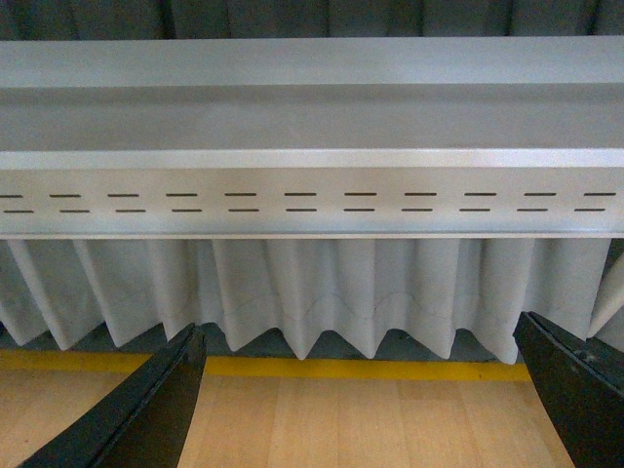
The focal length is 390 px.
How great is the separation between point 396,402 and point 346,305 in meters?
0.204

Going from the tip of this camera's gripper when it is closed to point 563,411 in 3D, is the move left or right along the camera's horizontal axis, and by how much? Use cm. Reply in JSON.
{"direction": "right", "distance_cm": 4.6}

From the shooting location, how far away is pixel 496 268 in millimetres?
711

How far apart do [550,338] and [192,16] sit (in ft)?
2.184

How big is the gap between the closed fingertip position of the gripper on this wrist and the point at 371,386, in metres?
0.722

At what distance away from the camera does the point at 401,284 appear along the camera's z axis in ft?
2.575

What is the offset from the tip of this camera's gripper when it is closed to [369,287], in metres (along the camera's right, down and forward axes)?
(0.098, 0.068, 0.628)

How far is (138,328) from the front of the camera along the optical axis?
0.803 m

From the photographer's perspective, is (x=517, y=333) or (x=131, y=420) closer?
(x=131, y=420)

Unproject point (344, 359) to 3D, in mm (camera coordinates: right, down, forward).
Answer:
(67, 252, 810)

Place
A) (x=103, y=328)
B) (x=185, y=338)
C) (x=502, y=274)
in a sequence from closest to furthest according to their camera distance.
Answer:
(x=185, y=338), (x=502, y=274), (x=103, y=328)

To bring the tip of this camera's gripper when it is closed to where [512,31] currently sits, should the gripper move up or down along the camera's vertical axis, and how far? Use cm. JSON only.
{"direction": "up", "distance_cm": 32.4}

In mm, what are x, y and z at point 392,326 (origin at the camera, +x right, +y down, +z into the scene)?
(169, 185, 821)

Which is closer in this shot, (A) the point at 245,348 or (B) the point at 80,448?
(B) the point at 80,448

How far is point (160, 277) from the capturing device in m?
0.735

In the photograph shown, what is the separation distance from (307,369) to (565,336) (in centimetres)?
75.1

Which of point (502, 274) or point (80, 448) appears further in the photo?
point (502, 274)

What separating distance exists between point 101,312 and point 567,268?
0.938 m

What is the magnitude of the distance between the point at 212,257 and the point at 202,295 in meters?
0.106

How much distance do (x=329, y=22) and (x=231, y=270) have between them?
0.457 metres

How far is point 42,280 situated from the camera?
752 millimetres

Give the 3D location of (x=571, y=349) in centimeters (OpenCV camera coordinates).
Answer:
(5.4, 2.3, 8.0)

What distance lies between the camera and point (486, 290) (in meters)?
0.741

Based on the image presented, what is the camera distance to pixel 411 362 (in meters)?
0.800

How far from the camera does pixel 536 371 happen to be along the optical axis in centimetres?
9.1

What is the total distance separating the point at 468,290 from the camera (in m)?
0.770

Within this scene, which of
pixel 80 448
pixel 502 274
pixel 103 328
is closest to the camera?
pixel 80 448
